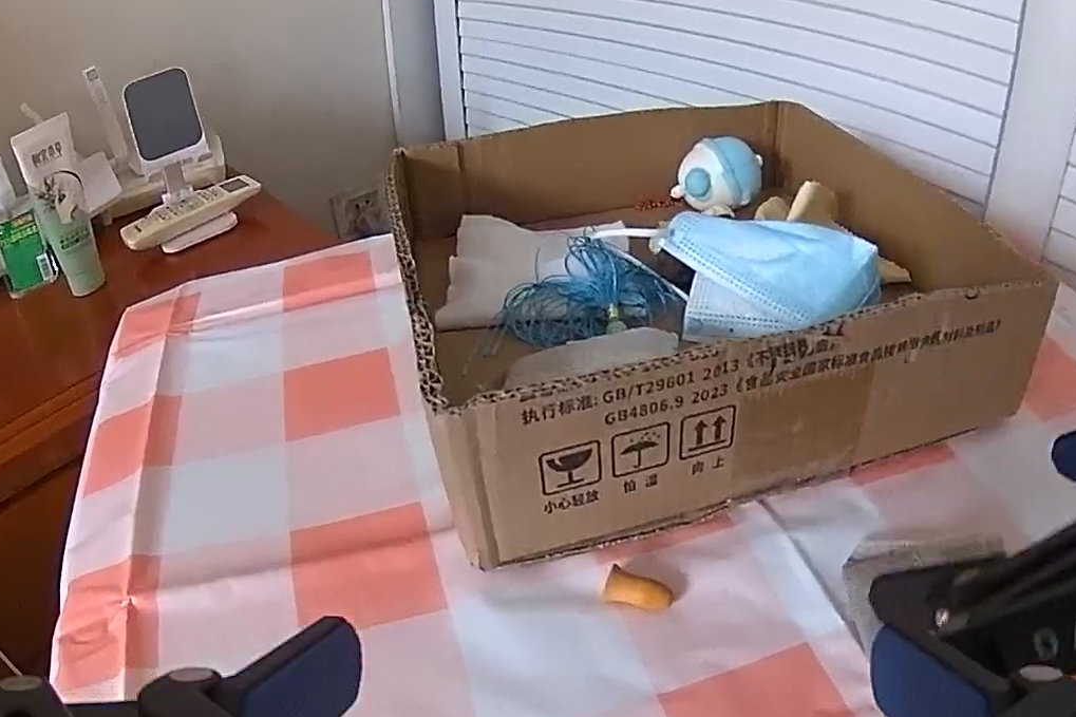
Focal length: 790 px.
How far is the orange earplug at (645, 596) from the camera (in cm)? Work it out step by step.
True size ≈ 2.4 cm
Opposite edges: (605, 580), (671, 606)
Size in pixels = √((671 − 605)² + (606 − 580)²) = 71 px
Depth = focal length × true size ÷ size in pixels = 790 × 2.4 ÷ 71 = 26.7 cm
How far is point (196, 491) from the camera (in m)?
0.306
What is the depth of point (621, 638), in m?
0.259
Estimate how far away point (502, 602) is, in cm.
27.0
